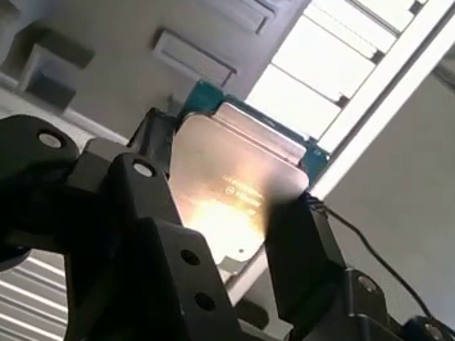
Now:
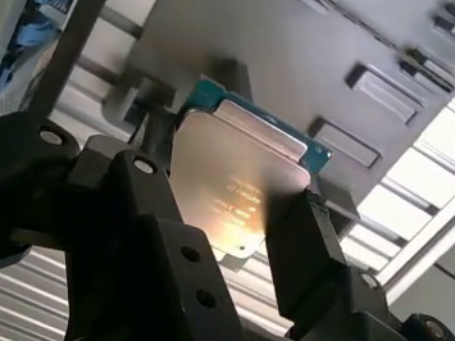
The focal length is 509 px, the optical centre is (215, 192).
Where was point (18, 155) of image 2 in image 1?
on the gripper
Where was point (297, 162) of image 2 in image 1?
moved
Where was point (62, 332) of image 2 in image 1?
out of view
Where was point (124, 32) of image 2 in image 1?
out of view
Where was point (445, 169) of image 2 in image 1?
[316, 93]
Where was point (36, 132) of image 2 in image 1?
on the gripper
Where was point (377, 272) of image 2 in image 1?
hidden
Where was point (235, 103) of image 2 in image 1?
moved
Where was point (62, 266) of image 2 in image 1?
out of view
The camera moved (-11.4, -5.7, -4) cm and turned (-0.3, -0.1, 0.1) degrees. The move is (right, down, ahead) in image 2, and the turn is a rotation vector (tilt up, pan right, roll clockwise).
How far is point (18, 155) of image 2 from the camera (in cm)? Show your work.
In image 1: it moves with the camera, so can't triangulate
Depth ≈ 9.2 cm
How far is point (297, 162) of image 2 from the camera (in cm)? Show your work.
In image 1: it moved, so can't triangulate
Depth ≈ 14.4 cm
